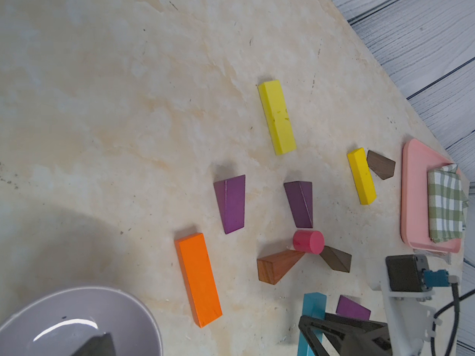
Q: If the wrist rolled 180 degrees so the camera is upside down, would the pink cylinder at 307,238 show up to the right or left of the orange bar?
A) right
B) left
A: B) left
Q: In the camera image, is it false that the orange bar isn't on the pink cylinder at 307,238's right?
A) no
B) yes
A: A) no
